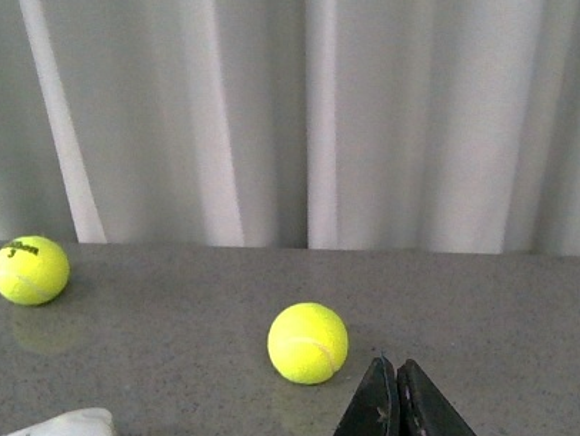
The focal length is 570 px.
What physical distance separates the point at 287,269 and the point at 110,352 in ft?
0.698

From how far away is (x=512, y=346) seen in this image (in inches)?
20.24

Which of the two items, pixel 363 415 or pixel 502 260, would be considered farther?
pixel 502 260

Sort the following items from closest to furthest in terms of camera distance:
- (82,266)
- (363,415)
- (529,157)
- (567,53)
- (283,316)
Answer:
(363,415), (283,316), (567,53), (529,157), (82,266)

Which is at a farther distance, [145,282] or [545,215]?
[545,215]

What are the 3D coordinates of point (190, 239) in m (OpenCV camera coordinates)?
(-0.124, 0.028, 0.726)

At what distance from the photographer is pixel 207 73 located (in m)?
0.588

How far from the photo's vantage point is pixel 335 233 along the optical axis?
0.669 metres

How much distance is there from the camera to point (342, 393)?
0.466 m

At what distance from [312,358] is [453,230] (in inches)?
11.85

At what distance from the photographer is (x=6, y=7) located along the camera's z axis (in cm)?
60.3

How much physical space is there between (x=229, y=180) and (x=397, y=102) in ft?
0.668

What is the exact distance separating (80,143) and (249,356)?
0.300 metres

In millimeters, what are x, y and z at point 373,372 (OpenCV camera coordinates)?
(14, 26, 92)

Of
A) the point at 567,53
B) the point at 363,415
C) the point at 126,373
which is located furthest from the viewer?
the point at 567,53

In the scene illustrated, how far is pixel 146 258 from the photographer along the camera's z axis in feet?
2.238

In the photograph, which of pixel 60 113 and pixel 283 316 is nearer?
pixel 283 316

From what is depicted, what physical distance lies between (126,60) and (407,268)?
37.7 cm

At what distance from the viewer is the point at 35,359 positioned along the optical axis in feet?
1.721

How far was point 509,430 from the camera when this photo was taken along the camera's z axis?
425mm

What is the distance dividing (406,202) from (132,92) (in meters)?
0.330

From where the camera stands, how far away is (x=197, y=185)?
0.675 m

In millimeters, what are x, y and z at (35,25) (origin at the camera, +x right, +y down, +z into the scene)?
(-239, -181, 563)
